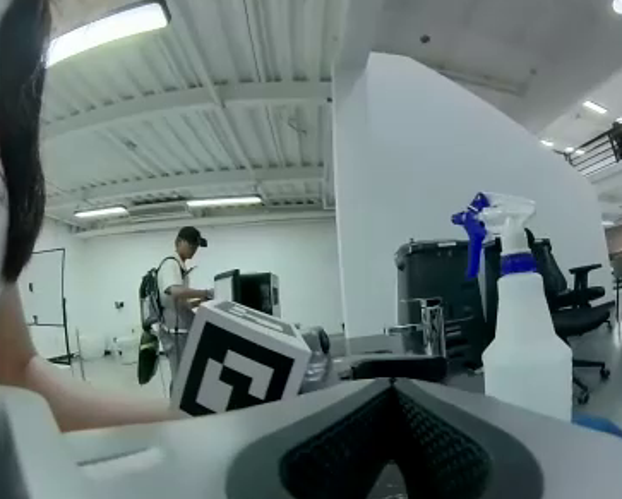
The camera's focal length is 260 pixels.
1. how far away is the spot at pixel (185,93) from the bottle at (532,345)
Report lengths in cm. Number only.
282.1
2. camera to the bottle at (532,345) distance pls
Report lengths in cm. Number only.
14.0
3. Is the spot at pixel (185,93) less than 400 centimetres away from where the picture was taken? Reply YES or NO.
YES
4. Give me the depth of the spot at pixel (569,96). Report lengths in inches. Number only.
145.2
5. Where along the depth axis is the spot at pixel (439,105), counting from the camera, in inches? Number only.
95.6
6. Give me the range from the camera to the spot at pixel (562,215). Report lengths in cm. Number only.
222.7
